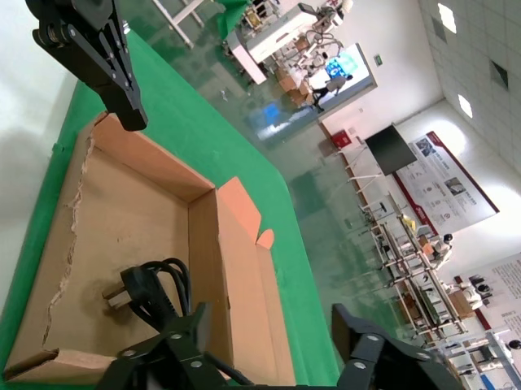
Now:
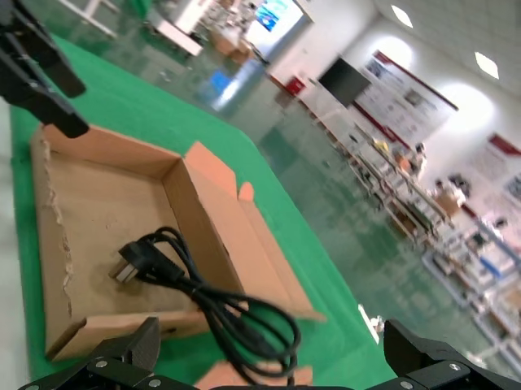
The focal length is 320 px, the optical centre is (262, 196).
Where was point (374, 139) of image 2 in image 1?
[403, 214]
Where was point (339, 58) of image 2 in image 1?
[392, 125]
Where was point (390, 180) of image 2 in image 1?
[408, 260]
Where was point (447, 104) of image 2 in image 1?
[488, 203]
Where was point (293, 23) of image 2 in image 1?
[357, 81]
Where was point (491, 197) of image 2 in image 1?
[511, 313]
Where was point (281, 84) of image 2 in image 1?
[328, 134]
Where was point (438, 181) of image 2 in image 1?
[457, 277]
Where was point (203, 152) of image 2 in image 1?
[237, 188]
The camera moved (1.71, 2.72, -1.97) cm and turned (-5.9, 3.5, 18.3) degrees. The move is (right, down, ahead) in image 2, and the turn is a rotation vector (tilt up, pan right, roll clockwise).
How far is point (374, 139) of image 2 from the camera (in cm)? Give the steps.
Match in image 1: (403, 214)
Lens distortion: small
Corrected for the turn = (403, 214) rotated by (5.9, -3.5, -18.3) degrees = (375, 140)
Disparity in x = 375 - 374 = 1 px, too small to triangulate
Depth by eye ≈ 584.6 cm
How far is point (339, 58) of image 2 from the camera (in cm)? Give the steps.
Match in image 1: (392, 125)
Lens distortion: small
Corrected for the turn = (392, 125) rotated by (5.9, -3.5, -18.3) degrees = (340, 57)
Disparity in x = 340 - 339 = 1 px, too small to triangulate
Depth by eye ≈ 668.7 cm
